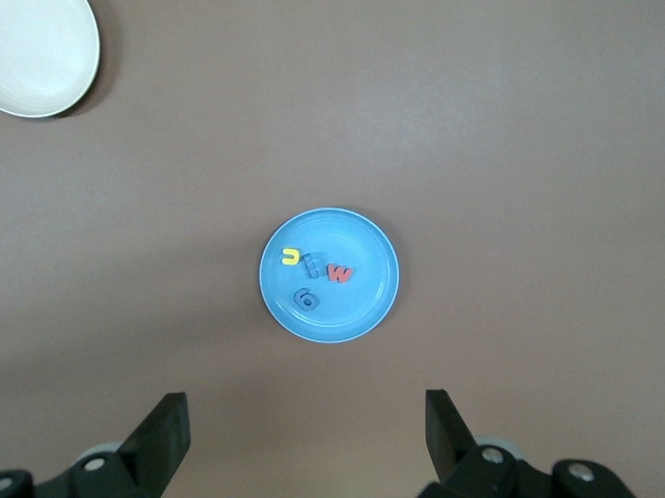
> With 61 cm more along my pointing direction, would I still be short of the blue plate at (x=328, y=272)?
No
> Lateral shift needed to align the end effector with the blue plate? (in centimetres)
Right by 0.6 cm
